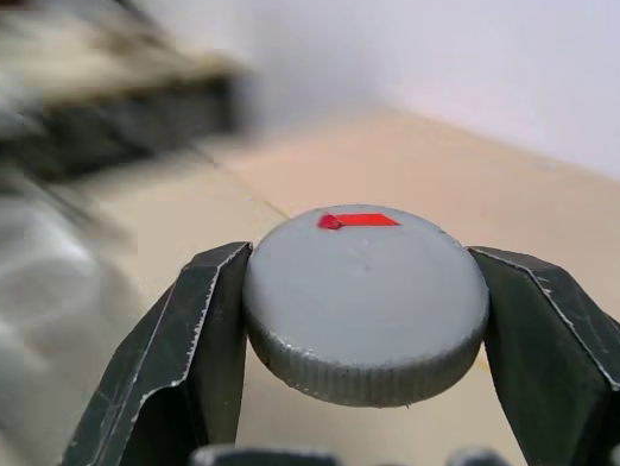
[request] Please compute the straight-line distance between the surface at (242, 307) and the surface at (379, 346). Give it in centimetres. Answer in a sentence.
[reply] I get 2.6 cm.
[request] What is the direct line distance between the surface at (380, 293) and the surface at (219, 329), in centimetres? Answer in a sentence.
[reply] They're about 3.0 cm apart.
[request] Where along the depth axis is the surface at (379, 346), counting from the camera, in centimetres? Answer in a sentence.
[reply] I'd estimate 7.5 cm.
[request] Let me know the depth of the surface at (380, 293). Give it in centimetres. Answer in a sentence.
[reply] It's about 8.5 cm away.
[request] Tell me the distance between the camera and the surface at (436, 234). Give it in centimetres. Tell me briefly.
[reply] Depth: 10.1 cm.
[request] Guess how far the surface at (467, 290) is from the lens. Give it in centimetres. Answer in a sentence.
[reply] It's about 8.6 cm away.
